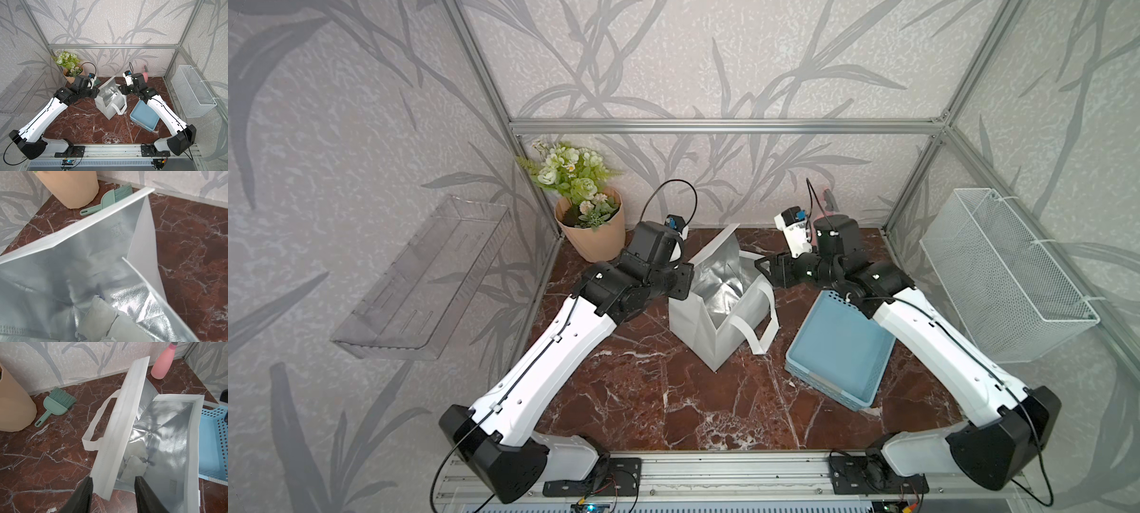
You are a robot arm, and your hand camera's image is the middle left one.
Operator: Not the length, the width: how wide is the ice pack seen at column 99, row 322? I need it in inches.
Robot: 2.6 in
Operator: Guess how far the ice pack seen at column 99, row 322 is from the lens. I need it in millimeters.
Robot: 384 mm
